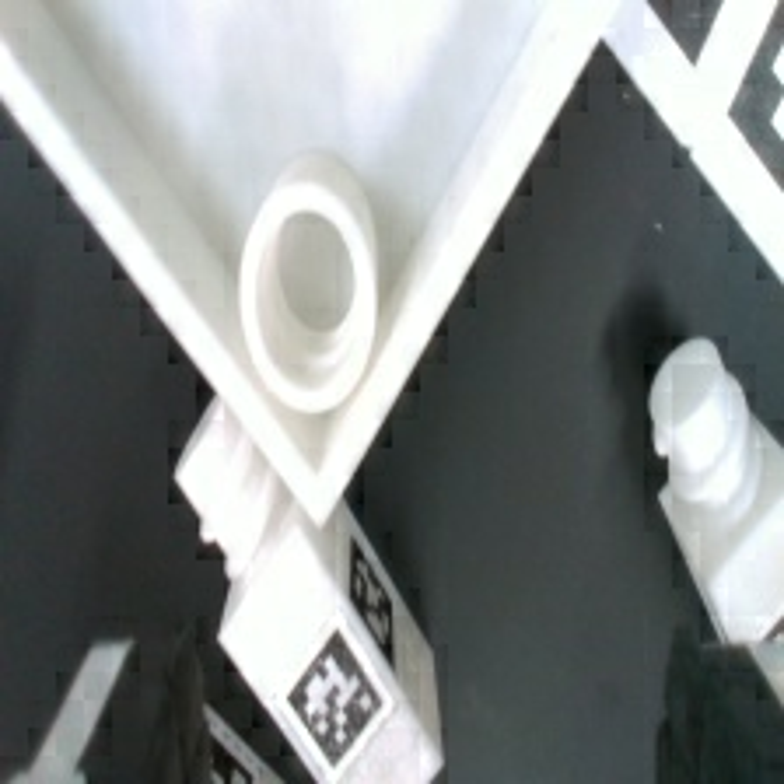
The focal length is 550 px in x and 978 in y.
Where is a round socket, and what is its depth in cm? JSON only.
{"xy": [306, 281], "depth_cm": 16.3}
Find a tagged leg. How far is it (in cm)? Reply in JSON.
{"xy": [327, 659], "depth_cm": 16.4}
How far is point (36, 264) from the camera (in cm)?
16.4
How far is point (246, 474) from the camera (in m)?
0.16
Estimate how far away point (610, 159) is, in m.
0.16
